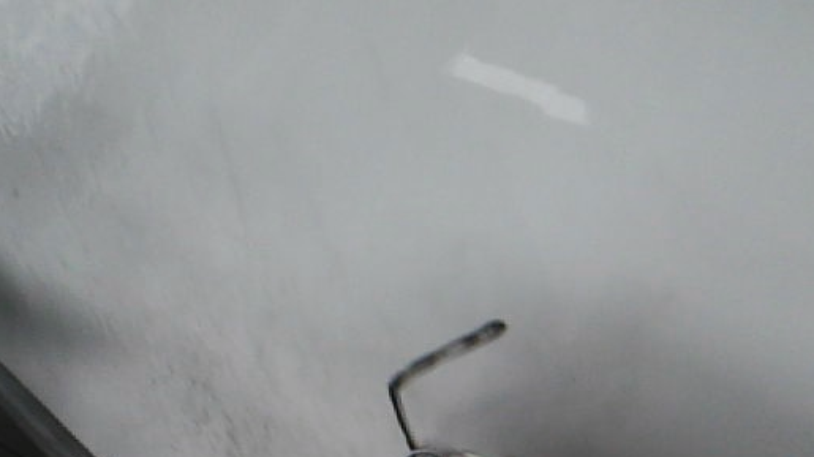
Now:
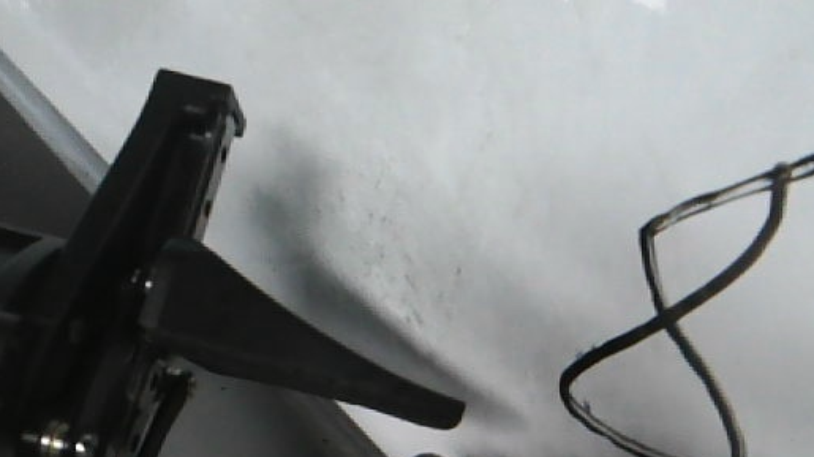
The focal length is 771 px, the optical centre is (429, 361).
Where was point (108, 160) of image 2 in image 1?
out of view
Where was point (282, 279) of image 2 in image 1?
[129, 444]
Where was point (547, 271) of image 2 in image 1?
[328, 422]
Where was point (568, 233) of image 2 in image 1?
[336, 389]
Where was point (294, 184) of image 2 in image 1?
[128, 359]
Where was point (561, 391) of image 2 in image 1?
out of view
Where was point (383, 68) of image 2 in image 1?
[179, 260]
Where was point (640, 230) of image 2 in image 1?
[386, 384]
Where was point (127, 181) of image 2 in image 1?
moved
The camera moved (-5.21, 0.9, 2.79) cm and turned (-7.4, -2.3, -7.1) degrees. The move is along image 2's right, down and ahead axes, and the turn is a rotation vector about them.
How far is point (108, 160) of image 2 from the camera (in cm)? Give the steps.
Same point in image 1: out of view, so can't triangulate
Estimated depth ≈ 35.3 cm
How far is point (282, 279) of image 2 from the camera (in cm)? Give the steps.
Same point in image 1: (129, 444)
Lens distortion: small
With the camera's turn undone = (129, 444) rotated by (7.4, 2.3, 7.1) degrees = (163, 309)
Parallax in x = 163 - 282 = -119 px
Pixels from centre = 163 - 429 = -266 px
Depth = (focal length · move right - pixels from centre · move ahead) / parallax = (771 · (-5.21) - (-266) · 2.79) / (-119) = (-4016.91 - (-742.14)) / (-119) = -3274.77 / (-119) = 27.5 cm
